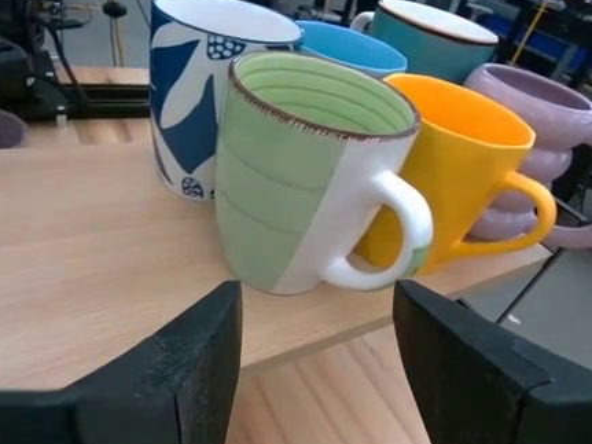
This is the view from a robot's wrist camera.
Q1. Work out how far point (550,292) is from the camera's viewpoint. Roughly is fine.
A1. 195 centimeters.

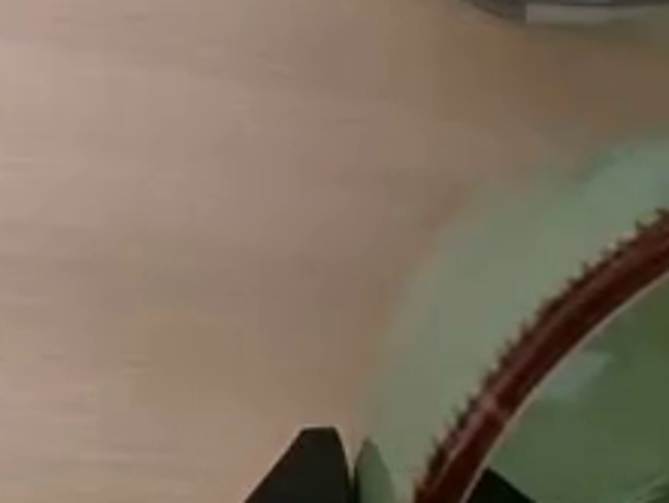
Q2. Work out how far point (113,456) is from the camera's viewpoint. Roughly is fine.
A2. 17 centimeters.

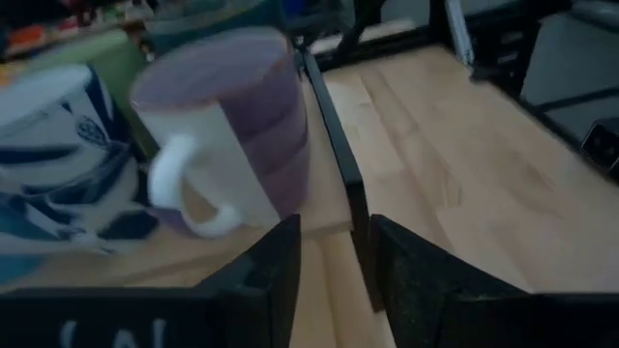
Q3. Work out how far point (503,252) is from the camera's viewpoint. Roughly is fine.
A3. 32 centimeters.

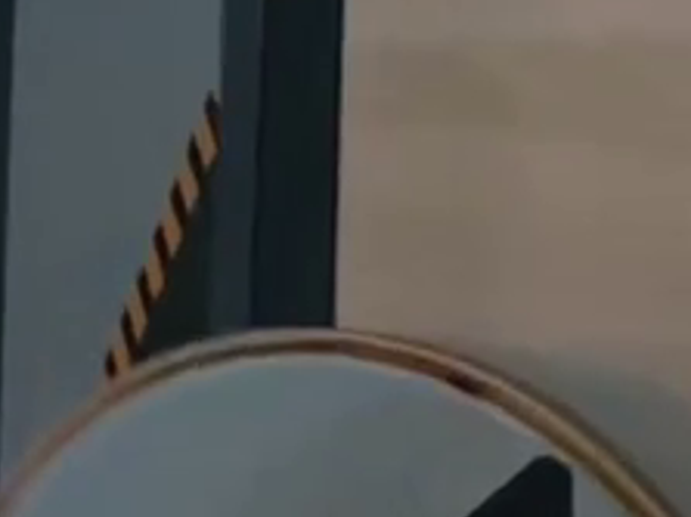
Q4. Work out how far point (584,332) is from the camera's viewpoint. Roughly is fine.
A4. 19 centimeters.

